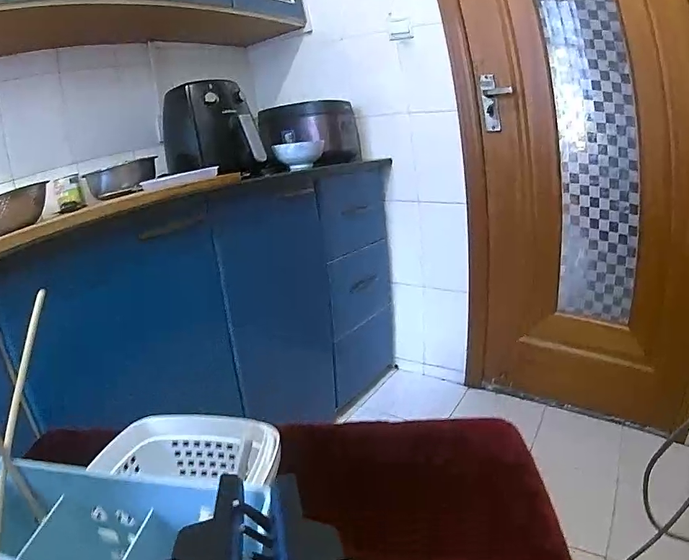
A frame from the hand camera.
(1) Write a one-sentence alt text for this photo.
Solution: A kitchen with blue cabinets, an air fryer on the counter and a wooden door, seen over a dark red surface holding a white basket and a light blue container.
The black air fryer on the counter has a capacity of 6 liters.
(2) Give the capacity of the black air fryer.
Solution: 6 liters
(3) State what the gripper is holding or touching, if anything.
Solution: The dark gripper is at the edge of a light blue divided container, but it isn't clear whether it is touching it.
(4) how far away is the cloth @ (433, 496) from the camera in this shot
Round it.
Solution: Looks like 34 centimeters.
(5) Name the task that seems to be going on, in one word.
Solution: Organizing
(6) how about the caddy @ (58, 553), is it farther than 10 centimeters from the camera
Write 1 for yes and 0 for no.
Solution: 1
